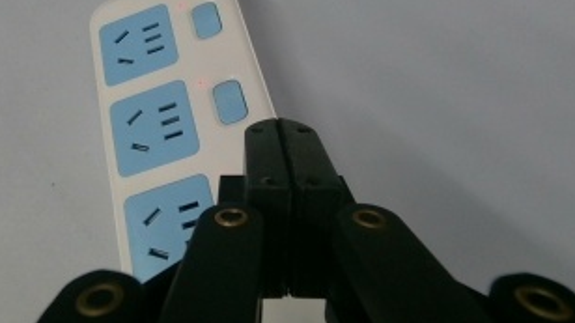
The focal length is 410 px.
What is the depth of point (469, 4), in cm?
18.3
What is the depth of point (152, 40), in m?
0.179
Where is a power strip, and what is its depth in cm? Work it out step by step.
Pixel: (178, 77)
Endpoints: (103, 132), (271, 109)
Apparent span = sqrt((271 - 103)**2 + (132 - 109)**2) = 170 px
Real span ~ 7.0 cm
Depth = focal length * real span / apparent span = 410 * 7.0 / 170 = 16.9 cm
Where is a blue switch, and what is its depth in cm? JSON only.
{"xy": [228, 94], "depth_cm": 16.1}
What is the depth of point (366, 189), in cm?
16.4
